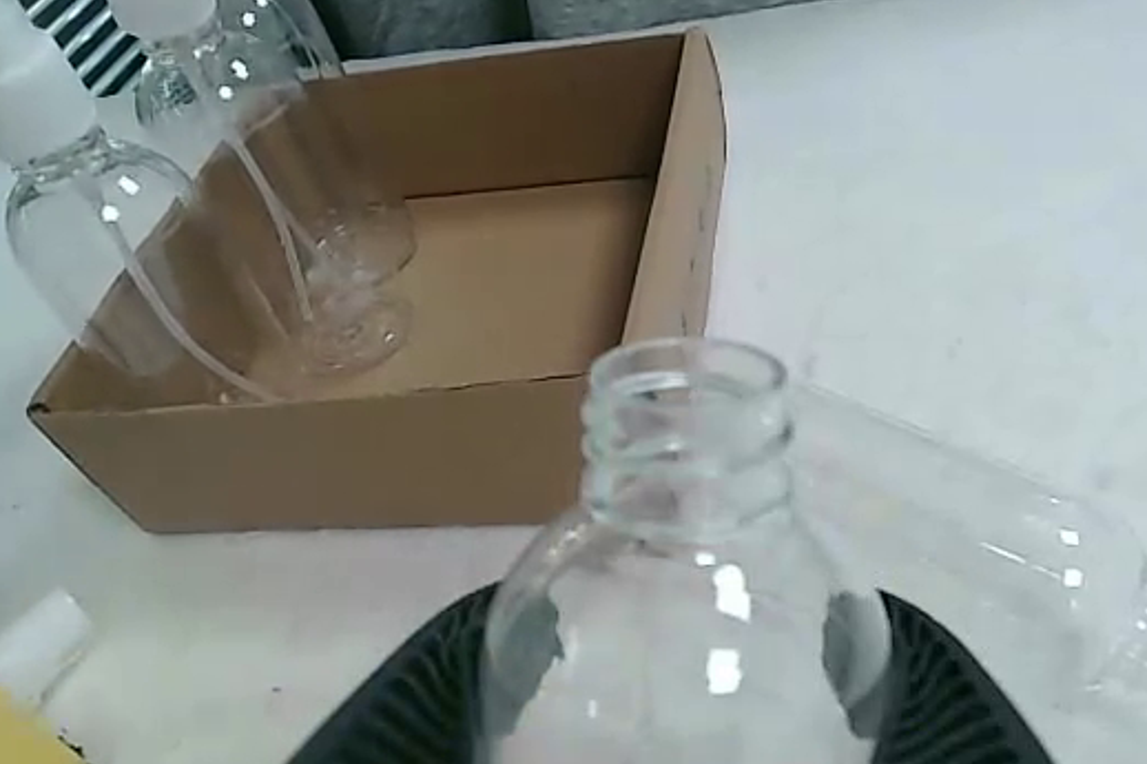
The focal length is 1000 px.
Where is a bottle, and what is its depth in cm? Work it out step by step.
Location: (716, 740)
Edges: (483, 661), (889, 661)
Apparent size = 889 - 483 = 406 px
Physical size ≈ 4.5 cm
Depth = focal length · physical size / apparent size = 1000 · 4.5 / 406 = 11.1 cm
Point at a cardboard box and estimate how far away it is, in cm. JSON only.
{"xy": [559, 173], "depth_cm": 34.5}
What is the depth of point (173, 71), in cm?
24.0
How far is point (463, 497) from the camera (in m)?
0.248
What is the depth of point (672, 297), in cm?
25.4
